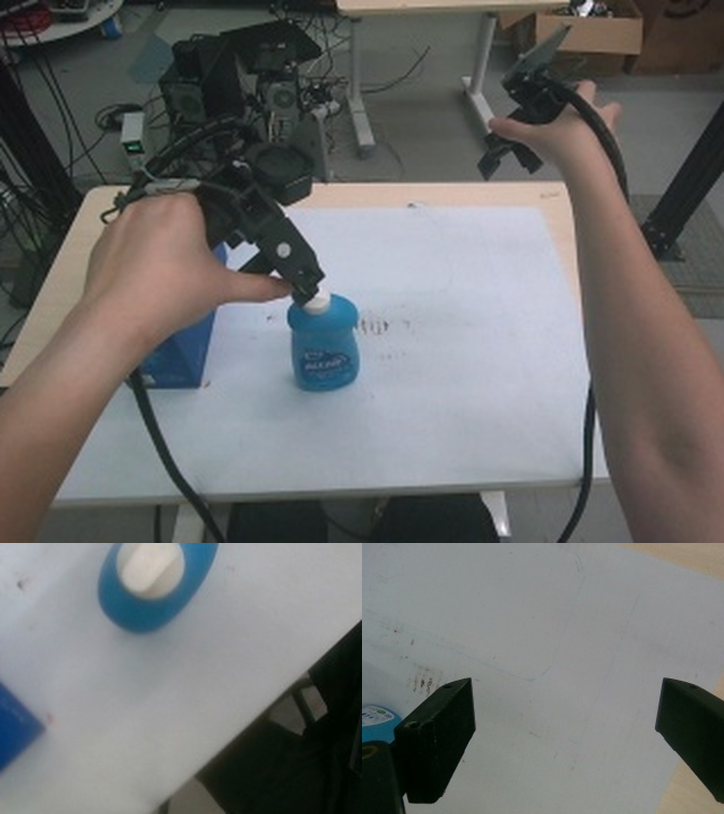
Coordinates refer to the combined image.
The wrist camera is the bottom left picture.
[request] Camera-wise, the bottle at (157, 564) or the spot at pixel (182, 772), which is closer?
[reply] Pretty sure it's the bottle at (157, 564).
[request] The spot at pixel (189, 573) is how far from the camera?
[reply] It's roughly 19.5 centimetres from the lens.
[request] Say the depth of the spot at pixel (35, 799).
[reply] That's 38.2 centimetres.
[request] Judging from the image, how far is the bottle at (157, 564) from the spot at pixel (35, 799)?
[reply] They're about 31.0 centimetres apart.
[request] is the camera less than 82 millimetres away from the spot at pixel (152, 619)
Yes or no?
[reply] No
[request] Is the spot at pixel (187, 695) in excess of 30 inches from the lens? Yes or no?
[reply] No
